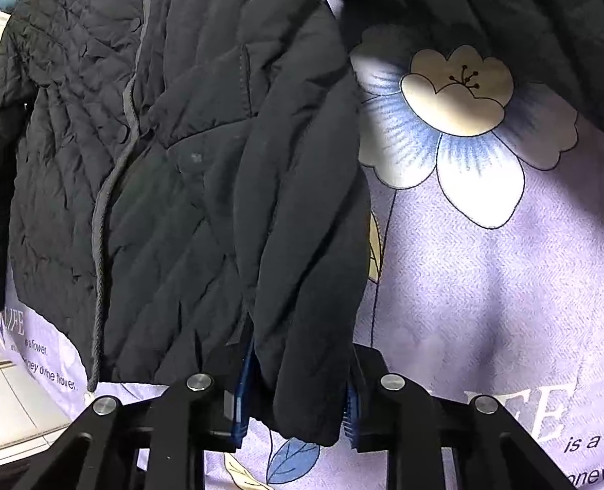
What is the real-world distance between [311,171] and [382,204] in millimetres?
82

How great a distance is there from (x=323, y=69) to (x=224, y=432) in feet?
0.340

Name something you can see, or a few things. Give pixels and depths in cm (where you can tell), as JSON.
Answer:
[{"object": "lilac flowered sheet", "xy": [525, 279], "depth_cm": 12.6}, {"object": "black quilted jacket", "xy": [99, 123]}]

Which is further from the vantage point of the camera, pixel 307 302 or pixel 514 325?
pixel 514 325

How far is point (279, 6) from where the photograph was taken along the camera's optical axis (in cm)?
8.5

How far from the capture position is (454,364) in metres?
0.138

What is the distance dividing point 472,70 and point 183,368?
0.240 metres

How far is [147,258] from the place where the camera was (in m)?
0.181

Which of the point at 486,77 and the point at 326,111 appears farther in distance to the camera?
the point at 486,77

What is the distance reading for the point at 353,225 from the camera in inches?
3.23

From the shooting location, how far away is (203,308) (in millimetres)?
175

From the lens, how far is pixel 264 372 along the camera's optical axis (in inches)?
3.47

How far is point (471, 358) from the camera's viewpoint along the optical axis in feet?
0.442

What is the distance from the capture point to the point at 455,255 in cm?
14.1

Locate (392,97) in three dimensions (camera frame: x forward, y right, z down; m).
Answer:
(0.154, 0.050, -0.080)

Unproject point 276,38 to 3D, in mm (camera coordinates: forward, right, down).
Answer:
(89, -8, -69)

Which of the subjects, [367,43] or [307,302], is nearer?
[307,302]

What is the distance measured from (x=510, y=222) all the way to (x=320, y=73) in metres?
0.114
